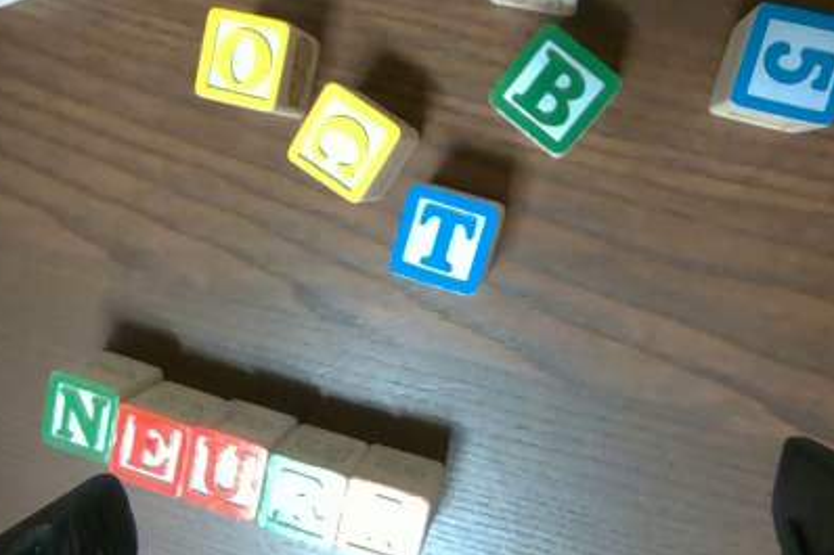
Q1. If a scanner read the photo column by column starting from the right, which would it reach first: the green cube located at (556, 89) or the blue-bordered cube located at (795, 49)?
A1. The blue-bordered cube

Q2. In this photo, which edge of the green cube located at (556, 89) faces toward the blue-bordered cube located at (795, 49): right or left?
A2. Right

